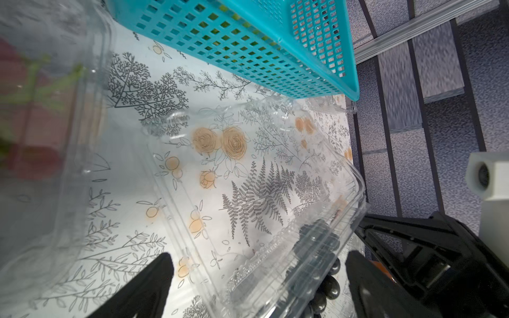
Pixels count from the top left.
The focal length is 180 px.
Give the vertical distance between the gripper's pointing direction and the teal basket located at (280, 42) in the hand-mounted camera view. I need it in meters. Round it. up by 0.10
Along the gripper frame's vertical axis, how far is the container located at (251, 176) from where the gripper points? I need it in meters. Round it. down by 0.04
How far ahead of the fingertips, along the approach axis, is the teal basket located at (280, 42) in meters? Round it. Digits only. 0.09
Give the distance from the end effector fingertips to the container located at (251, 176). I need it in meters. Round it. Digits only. 0.15
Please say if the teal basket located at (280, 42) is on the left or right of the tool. right
